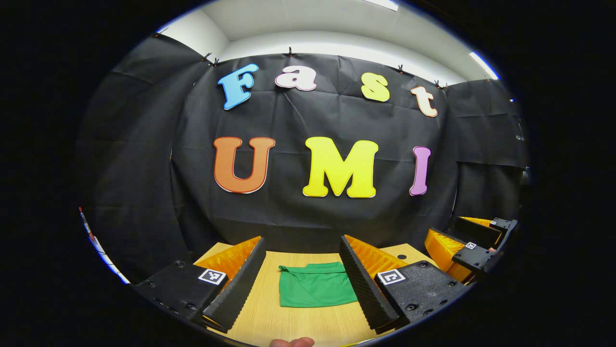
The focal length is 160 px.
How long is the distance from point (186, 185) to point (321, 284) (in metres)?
0.769

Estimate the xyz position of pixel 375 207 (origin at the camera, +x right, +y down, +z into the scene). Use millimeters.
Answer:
(322, 167, 657)

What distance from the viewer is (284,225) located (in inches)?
25.37

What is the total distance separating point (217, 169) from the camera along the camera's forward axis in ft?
2.064

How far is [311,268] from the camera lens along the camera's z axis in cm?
52.5

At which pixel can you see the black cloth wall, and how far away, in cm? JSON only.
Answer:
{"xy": [308, 212], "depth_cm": 64.7}

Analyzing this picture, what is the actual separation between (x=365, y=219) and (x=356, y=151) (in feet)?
1.187

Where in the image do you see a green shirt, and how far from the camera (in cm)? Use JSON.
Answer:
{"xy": [315, 285], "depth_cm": 41.5}

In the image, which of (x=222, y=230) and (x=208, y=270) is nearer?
(x=208, y=270)

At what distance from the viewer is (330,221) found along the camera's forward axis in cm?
64.9

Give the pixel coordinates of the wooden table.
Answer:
(269,318)

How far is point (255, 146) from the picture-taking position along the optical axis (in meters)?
0.643

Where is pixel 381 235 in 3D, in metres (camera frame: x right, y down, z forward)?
(0.381, 0.340, 0.658)

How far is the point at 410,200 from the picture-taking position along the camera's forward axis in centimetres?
65.0

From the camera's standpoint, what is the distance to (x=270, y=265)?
529 mm

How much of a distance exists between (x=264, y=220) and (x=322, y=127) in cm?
53.3

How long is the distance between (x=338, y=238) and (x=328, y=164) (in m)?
0.393

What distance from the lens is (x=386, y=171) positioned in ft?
2.156

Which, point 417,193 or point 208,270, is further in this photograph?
point 417,193
